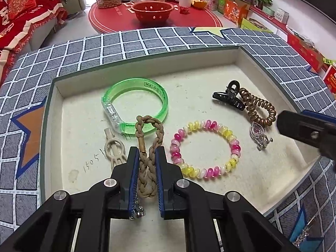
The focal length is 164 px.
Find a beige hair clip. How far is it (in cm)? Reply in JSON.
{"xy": [114, 153], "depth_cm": 15.1}
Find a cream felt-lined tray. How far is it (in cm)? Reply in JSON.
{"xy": [82, 114], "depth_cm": 18.7}
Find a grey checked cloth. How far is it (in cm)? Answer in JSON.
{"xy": [13, 167], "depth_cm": 14.3}
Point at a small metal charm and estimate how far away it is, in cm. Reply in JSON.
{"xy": [138, 212], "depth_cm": 11.7}
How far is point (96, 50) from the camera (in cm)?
29.0
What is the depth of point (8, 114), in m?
0.193
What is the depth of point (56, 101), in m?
0.182
